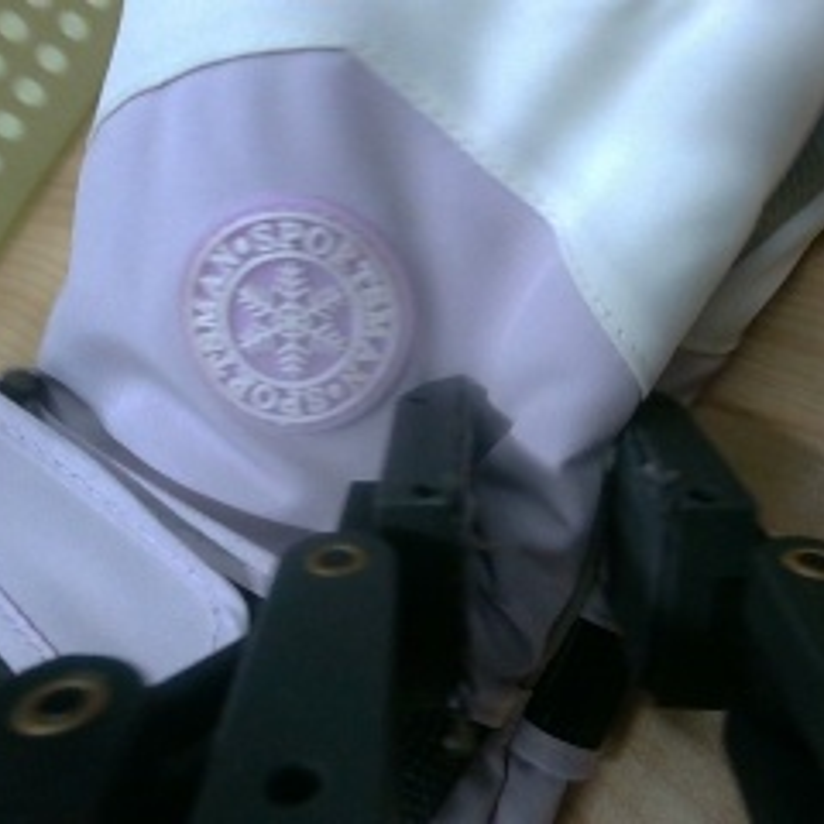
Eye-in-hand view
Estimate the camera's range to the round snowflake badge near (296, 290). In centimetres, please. 9.1
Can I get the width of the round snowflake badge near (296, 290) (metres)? 0.028
